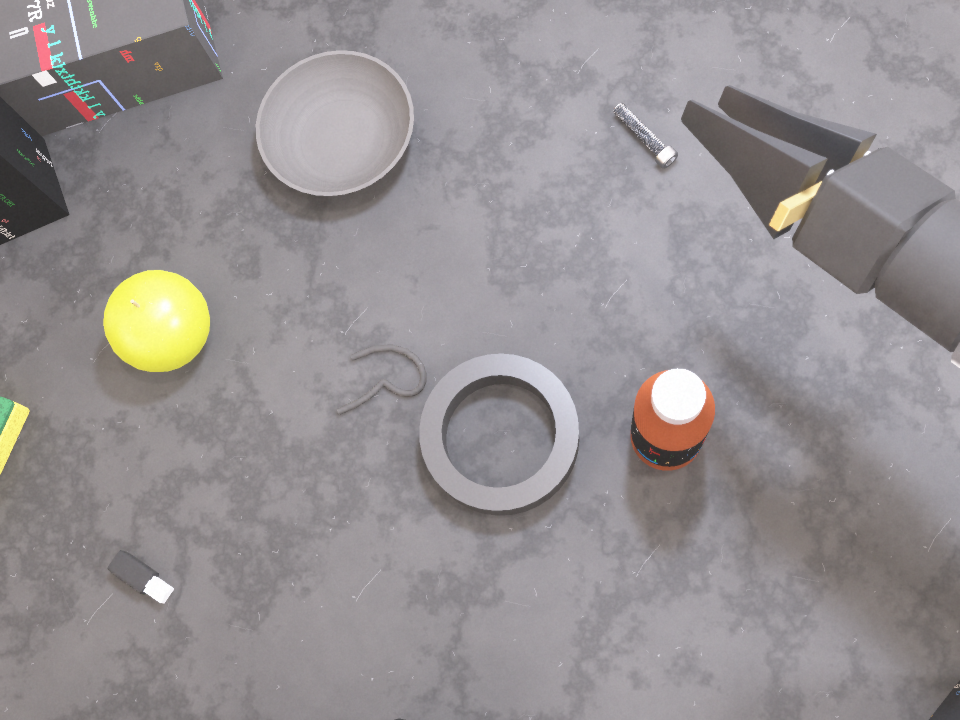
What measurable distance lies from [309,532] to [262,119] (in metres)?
0.303

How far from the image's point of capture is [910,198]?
49.9cm

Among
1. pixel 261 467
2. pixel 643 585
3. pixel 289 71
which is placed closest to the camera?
pixel 643 585

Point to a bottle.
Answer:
(671,419)

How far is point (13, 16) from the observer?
0.782 metres

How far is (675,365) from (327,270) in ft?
0.847

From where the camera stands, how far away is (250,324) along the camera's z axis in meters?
0.778

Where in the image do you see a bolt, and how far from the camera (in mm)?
(646, 136), 774 mm

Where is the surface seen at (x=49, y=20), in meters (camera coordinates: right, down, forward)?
(-0.311, -0.245, 0.778)

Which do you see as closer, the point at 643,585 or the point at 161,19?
the point at 643,585

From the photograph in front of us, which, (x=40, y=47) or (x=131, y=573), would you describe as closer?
(x=131, y=573)

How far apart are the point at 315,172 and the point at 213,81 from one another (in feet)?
0.392

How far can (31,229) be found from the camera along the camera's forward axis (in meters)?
0.814

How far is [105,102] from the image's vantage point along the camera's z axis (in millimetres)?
822

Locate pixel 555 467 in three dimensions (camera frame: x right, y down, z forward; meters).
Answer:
(0.049, 0.070, 0.703)

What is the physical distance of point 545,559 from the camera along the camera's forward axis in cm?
71.1

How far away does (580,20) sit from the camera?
2.685 feet

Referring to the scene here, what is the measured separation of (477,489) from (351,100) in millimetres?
317

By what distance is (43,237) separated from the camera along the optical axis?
2.674 ft
